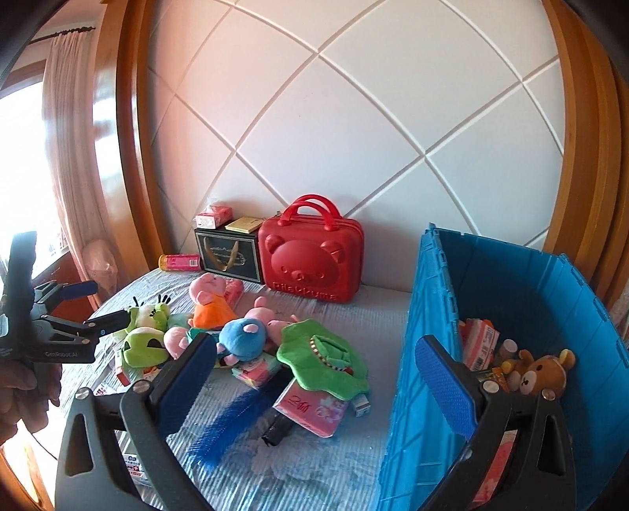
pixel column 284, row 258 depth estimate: 67cm
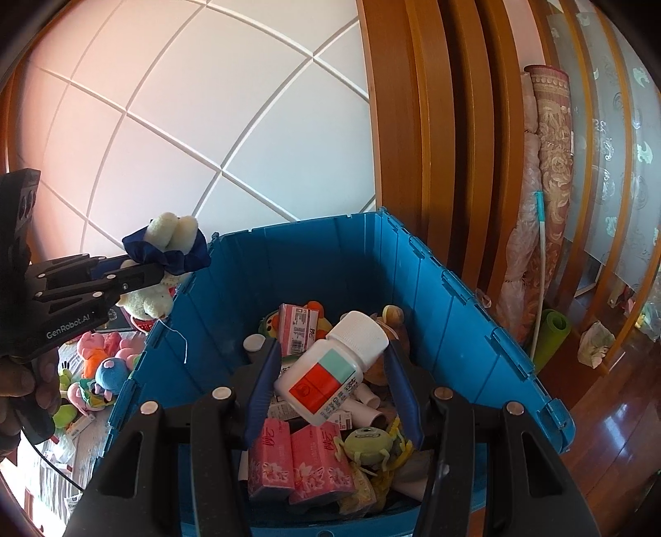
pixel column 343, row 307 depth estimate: 68cm
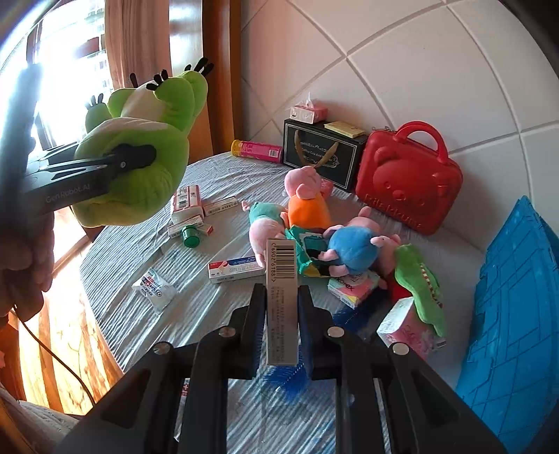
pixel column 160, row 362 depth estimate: 6cm
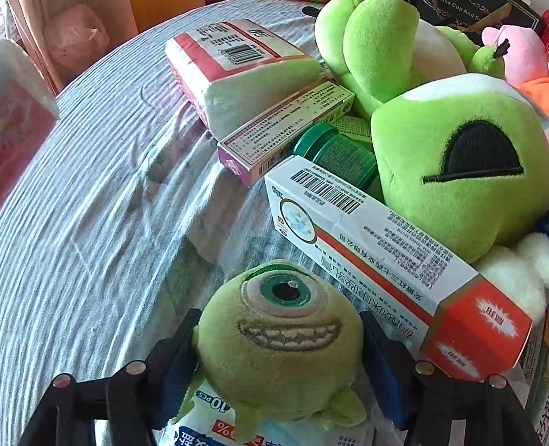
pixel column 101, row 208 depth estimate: 17cm
